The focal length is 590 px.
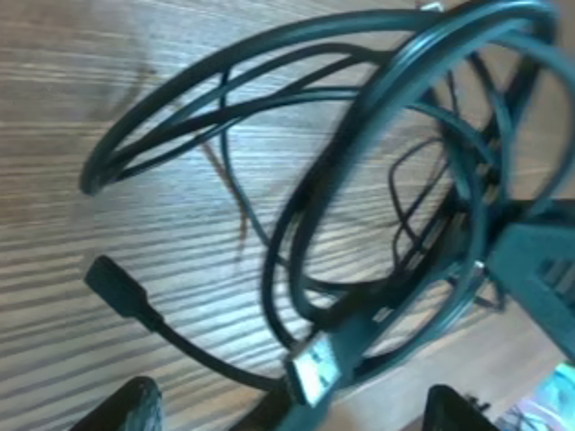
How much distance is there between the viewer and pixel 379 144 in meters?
0.367

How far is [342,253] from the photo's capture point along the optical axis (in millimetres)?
363

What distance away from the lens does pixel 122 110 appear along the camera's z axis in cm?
23.4

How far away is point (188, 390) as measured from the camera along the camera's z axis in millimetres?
294

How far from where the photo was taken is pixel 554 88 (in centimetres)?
55.6

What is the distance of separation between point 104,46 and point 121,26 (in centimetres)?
1.1

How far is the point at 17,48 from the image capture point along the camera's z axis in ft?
0.656

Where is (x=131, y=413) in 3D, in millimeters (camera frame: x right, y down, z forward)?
(-21, 26, 80)

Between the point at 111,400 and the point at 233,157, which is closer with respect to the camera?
the point at 111,400

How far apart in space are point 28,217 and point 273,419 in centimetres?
11.9

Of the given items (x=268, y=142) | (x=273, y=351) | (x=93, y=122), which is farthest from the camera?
(x=273, y=351)

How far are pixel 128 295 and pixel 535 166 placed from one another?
17.53 inches

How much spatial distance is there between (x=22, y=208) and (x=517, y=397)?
62.4cm

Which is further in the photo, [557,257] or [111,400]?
[557,257]

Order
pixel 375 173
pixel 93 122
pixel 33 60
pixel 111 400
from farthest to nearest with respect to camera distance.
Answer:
pixel 375 173, pixel 93 122, pixel 33 60, pixel 111 400

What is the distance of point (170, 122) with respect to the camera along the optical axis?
0.803 ft

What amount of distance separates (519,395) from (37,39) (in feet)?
2.145

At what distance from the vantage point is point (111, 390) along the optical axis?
0.853ft

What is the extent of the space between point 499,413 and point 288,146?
479 millimetres

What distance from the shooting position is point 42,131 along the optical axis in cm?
21.2

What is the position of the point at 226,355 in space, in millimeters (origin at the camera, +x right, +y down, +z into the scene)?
(-31, 72, 307)

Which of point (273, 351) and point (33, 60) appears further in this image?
point (273, 351)

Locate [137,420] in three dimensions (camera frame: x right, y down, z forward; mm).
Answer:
(-20, 28, 82)
